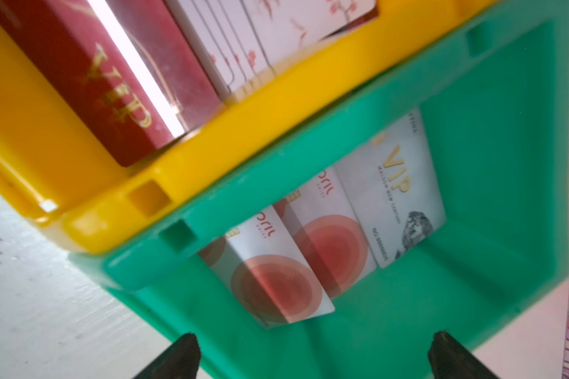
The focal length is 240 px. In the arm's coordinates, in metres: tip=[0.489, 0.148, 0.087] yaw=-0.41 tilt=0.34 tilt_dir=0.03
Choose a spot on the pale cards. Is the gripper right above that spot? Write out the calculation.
Pale cards: pixel (279, 276)
Spot straight below the gripper: (286, 274)
Gap right in the picture ≈ -0.004 m
Gap up in the picture ≈ -0.001 m
Picture right, in the arm's axes = (cos(yaw), sin(yaw)) = (cos(-0.41), sin(-0.41)) = (0.917, -0.399)
Picture up, in the arm's axes = (-sin(yaw), cos(yaw)) = (0.399, 0.917)
Move = gap right × picture right + gap up × picture up = -0.004 × (0.917, -0.399) + (-0.001) × (0.399, 0.917) = (-0.004, 0.001) m
Target = tip + move = (0.489, 0.148) + (-0.004, 0.001) = (0.485, 0.149) m
Length of the move = √((-0.004)² + 0.001²) = 0.004 m
Lined up (within 0.02 m)? 0.004 < 0.02, so yes
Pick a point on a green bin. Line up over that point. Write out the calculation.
Green bin: pixel (357, 348)
Spot straight below the gripper: (286, 274)
Gap right in the picture ≈ 0.031 m
Gap up in the picture ≈ -0.031 m
Picture right, in the arm's axes = (cos(yaw), sin(yaw)) = (cos(-0.41), sin(-0.41)) = (0.917, -0.399)
Picture up, in the arm's axes = (-sin(yaw), cos(yaw)) = (0.399, 0.917)
Move = gap right × picture right + gap up × picture up = 0.031 × (0.917, -0.399) + (-0.031) × (0.399, 0.917) = (0.016, -0.041) m
Target = tip + move = (0.489, 0.148) + (0.016, -0.041) = (0.505, 0.107) m
Length of the move = √(0.016² + (-0.041)²) = 0.044 m
Lined up already (within 0.02 m)? 0.044 ≥ 0.02, so no
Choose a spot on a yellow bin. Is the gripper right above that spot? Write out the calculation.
Yellow bin: pixel (244, 133)
Spot straight below the gripper: (286, 274)
Gap right in the picture ≈ -0.019 m
Gap up in the picture ≈ 0.074 m
Picture right, in the arm's axes = (cos(yaw), sin(yaw)) = (cos(-0.41), sin(-0.41)) = (0.917, -0.399)
Picture up, in the arm's axes = (-sin(yaw), cos(yaw)) = (0.399, 0.917)
Move = gap right × picture right + gap up × picture up = -0.019 × (0.917, -0.399) + 0.074 × (0.399, 0.917) = (0.012, 0.075) m
Target = tip + move = (0.489, 0.148) + (0.012, 0.075) = (0.501, 0.223) m
Length of the move = √(0.012² + 0.075²) = 0.076 m
Lined up (within 0.02 m)? 0.076 ≥ 0.02, so no
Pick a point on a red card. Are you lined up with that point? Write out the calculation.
Red card: pixel (105, 92)
Spot straight below the gripper: (286, 274)
Gap right in the picture ≈ -0.067 m
Gap up in the picture ≈ 0.087 m
Picture right, in the arm's axes = (cos(yaw), sin(yaw)) = (cos(-0.41), sin(-0.41)) = (0.917, -0.399)
Picture up, in the arm's axes = (-sin(yaw), cos(yaw)) = (0.399, 0.917)
Move = gap right × picture right + gap up × picture up = -0.067 × (0.917, -0.399) + 0.087 × (0.399, 0.917) = (-0.027, 0.107) m
Target = tip + move = (0.489, 0.148) + (-0.027, 0.107) = (0.462, 0.255) m
Length of the move = √((-0.027)² + 0.107²) = 0.110 m
Lined up (within 0.02 m)? 0.110 ≥ 0.02, so no
